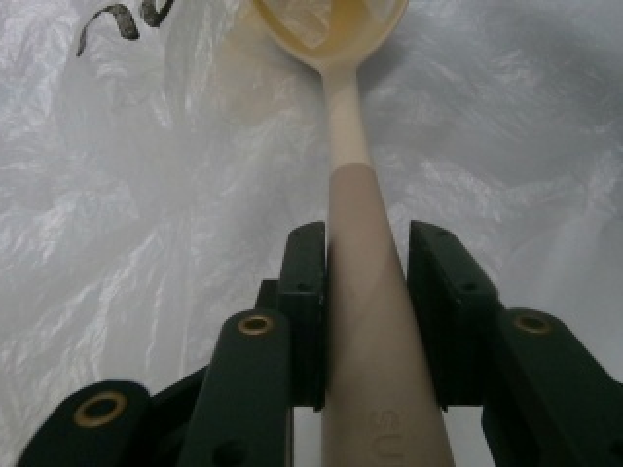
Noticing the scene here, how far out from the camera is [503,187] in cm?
18.9

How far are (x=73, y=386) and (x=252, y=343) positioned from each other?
0.121 metres

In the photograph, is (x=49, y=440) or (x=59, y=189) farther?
(x=59, y=189)

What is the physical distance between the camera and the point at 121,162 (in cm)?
19.9

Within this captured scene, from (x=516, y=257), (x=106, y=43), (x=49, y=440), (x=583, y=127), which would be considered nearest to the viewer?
(x=49, y=440)

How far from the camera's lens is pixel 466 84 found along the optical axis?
22.1 centimetres

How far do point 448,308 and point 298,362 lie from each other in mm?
28

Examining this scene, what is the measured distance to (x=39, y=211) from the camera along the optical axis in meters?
0.188

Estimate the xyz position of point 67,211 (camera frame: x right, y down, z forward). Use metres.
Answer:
(-0.107, -0.010, 0.188)

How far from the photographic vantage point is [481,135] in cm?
20.4

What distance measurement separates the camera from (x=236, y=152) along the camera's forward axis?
20.2 centimetres

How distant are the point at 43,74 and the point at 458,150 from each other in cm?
22.1

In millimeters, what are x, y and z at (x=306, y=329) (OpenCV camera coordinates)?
(-1, 16, 72)

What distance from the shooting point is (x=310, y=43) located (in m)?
0.215

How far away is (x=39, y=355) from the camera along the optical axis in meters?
0.158

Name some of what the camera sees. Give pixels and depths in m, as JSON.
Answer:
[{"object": "spoon", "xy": [368, 302], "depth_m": 0.080}]

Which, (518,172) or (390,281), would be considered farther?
(518,172)

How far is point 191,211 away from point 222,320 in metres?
0.053
